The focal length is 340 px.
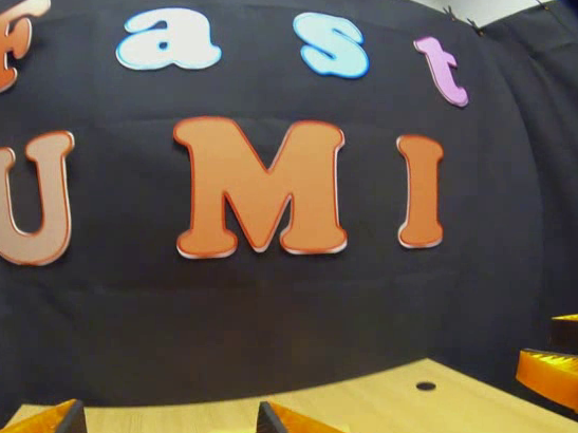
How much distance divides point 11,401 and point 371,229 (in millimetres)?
1054

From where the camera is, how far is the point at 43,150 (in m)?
0.57

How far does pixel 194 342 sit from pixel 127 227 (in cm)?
33.3

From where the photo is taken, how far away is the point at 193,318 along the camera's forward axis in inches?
27.18

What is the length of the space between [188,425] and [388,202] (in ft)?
2.42

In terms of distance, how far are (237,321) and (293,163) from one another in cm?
42.2

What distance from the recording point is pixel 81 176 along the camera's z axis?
0.61 meters

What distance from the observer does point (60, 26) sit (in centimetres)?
57.3

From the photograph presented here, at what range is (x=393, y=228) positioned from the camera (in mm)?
832

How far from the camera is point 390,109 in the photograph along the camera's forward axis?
0.83m

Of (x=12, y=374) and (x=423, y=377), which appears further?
(x=423, y=377)

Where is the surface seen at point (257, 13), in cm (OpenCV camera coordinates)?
(-2.2, -59.1, 72.5)

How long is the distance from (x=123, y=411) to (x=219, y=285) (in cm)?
40.7

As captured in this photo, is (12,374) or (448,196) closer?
(12,374)

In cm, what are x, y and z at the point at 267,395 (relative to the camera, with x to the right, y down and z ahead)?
(-2.2, 49.7, 73.5)

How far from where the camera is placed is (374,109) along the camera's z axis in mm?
826

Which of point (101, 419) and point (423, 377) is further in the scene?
point (423, 377)

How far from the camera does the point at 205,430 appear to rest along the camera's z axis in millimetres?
538

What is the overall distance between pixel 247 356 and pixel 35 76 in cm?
91.2

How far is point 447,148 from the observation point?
0.88m

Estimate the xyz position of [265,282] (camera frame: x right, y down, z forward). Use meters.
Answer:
(-0.049, 0.167, 0.745)
